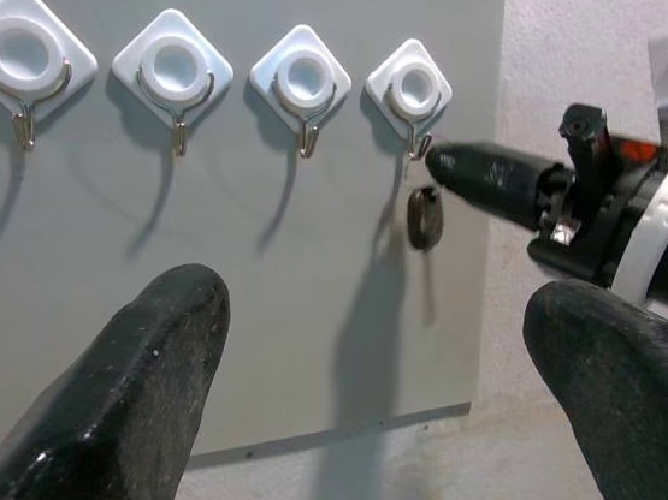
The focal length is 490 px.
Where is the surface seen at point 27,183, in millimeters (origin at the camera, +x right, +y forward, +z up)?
(-130, 209, 28)

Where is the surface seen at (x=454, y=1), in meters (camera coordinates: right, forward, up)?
(0.067, 0.271, 0.138)

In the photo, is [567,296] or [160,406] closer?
[160,406]

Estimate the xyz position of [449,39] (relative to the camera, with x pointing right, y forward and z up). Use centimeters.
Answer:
(6.5, 27.3, 11.8)

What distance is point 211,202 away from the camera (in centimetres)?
23.8

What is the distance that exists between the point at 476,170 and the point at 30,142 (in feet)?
0.630

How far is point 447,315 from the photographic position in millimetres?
305

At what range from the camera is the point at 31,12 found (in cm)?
19.8

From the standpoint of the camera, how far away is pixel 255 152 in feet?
0.794

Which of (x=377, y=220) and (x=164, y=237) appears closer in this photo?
(x=164, y=237)

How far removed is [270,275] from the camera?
256mm

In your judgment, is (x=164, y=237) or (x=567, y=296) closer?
(x=567, y=296)

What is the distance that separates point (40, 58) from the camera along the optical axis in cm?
19.9

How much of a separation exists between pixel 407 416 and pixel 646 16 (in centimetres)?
31.8

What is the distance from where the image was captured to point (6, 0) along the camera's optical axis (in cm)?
19.5

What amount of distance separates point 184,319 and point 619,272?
6.06 inches

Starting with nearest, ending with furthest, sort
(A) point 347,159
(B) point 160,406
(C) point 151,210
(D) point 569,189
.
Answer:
(B) point 160,406
(D) point 569,189
(C) point 151,210
(A) point 347,159

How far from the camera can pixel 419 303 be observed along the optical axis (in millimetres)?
295

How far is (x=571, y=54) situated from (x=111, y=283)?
30.4 cm

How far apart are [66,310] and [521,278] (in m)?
0.266

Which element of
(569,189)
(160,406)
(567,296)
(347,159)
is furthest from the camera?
(347,159)

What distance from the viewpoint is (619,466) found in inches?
2.85

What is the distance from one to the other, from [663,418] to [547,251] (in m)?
0.146
